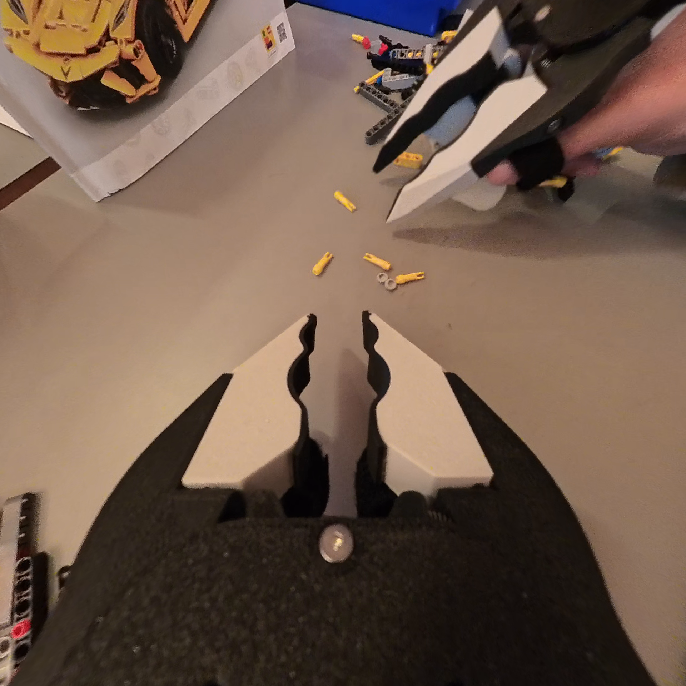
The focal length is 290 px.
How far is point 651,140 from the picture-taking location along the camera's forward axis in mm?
158

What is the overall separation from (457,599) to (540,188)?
0.294 metres

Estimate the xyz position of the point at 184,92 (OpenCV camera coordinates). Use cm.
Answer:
(-13.2, -21.0, 24.1)

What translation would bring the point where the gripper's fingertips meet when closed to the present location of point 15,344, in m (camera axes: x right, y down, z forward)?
(-0.209, 0.015, 0.031)

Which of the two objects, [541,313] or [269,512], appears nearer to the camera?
[269,512]

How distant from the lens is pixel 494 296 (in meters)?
0.199

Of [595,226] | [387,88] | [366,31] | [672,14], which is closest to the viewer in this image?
[672,14]

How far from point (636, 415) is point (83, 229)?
39.5 centimetres

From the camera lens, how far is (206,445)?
71 mm

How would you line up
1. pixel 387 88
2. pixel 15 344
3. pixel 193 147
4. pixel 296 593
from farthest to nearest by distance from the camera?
pixel 387 88 → pixel 193 147 → pixel 15 344 → pixel 296 593

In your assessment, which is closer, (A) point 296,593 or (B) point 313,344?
(A) point 296,593

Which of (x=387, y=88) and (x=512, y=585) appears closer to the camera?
(x=512, y=585)

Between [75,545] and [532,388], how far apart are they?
262mm

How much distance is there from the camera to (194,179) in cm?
24.0

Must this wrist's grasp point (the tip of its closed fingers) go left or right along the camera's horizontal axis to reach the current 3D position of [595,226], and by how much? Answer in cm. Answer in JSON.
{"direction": "right", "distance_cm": 19.5}

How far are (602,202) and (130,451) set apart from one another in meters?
0.379

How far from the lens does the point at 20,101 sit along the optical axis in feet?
0.560

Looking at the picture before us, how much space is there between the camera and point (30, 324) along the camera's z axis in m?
0.190

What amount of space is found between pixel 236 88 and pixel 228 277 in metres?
0.214

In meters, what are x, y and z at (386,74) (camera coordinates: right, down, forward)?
(0.043, -0.264, 0.283)

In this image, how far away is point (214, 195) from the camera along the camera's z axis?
0.767ft

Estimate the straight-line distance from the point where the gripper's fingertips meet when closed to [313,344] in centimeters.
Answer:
3.3

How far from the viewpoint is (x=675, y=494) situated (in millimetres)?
153

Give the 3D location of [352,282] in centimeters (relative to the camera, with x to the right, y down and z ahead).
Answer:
(0.6, -4.3, 20.3)

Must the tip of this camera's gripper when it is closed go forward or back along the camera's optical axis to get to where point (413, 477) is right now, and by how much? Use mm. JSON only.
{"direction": "back", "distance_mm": 86}

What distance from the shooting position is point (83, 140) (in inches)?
7.93

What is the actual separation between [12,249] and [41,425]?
14.3 cm
